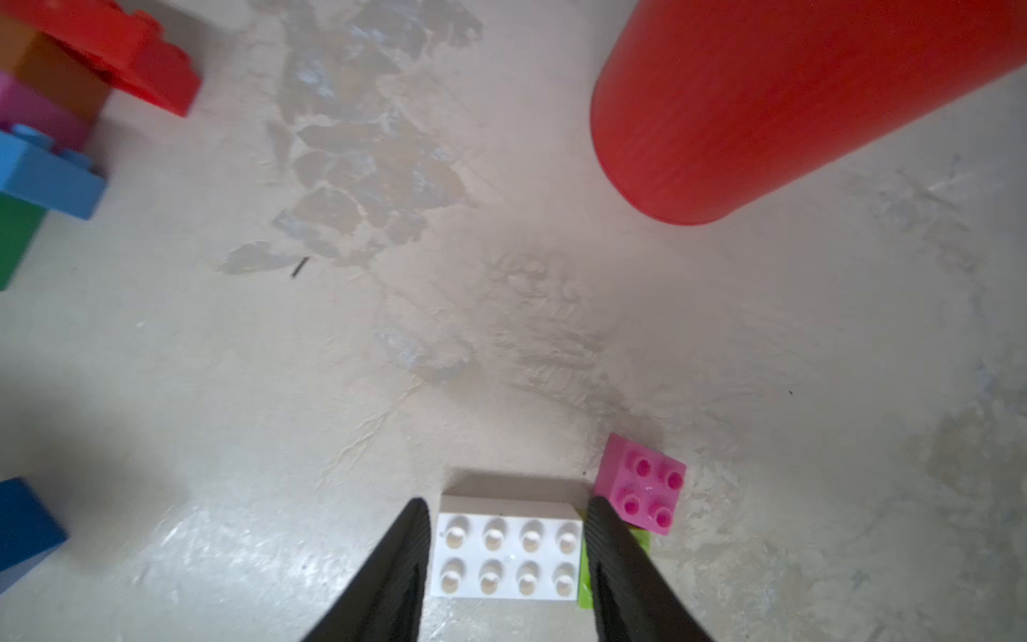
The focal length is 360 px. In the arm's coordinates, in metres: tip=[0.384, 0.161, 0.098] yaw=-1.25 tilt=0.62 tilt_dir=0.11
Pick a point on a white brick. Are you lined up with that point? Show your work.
White brick: at (505, 556)
Going straight down, the gripper lands at: (484, 454)
Error right in the image ≈ 0.009 m
Error up in the image ≈ -0.037 m
Image right, in the arm's axes = (cos(yaw), sin(yaw)) = (cos(-1.25), sin(-1.25)) = (0.315, -0.949)
Image up, in the arm's axes = (-sin(yaw), cos(yaw)) = (0.949, 0.315)
Move = error right × image right + error up × image up = 0.009 × (0.315, -0.949) + (-0.037) × (0.949, 0.315) = (-0.032, -0.020) m
New position = tip + move = (0.384, 0.161) + (-0.032, -0.020) = (0.352, 0.141) m
Length of the move = √((-0.032)² + (-0.020)²) = 0.038 m
Lined up (within 0.02 m)? 0.038 ≥ 0.02, so no
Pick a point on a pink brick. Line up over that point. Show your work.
Pink brick: at (644, 492)
Going straight down, the gripper lands at: (484, 454)
Error right in the image ≈ 0.072 m
Error up in the image ≈ -0.014 m
Image right, in the arm's axes = (cos(yaw), sin(yaw)) = (cos(-1.25), sin(-1.25)) = (0.315, -0.949)
Image up, in the arm's axes = (-sin(yaw), cos(yaw)) = (0.949, 0.315)
Move = error right × image right + error up × image up = 0.072 × (0.315, -0.949) + (-0.014) × (0.949, 0.315) = (0.009, -0.073) m
New position = tip + move = (0.384, 0.161) + (0.009, -0.073) = (0.393, 0.088) m
Length of the move = √(0.009² + (-0.073)²) = 0.074 m
Lined up to begin with (within 0.02 m)? 0.074 ≥ 0.02, so no
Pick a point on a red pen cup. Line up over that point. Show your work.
Red pen cup: at (778, 99)
Going straight down, the gripper lands at: (484, 454)
Error right in the image ≈ 0.085 m
Error up in the image ≈ 0.118 m
Image right, in the arm's axes = (cos(yaw), sin(yaw)) = (cos(-1.25), sin(-1.25)) = (0.315, -0.949)
Image up, in the arm's axes = (-sin(yaw), cos(yaw)) = (0.949, 0.315)
Move = error right × image right + error up × image up = 0.085 × (0.315, -0.949) + 0.118 × (0.949, 0.315) = (0.139, -0.043) m
New position = tip + move = (0.384, 0.161) + (0.139, -0.043) = (0.523, 0.118) m
Length of the move = √(0.139² + (-0.043)²) = 0.145 m
Lined up to begin with (within 0.02 m)? 0.145 ≥ 0.02, so no
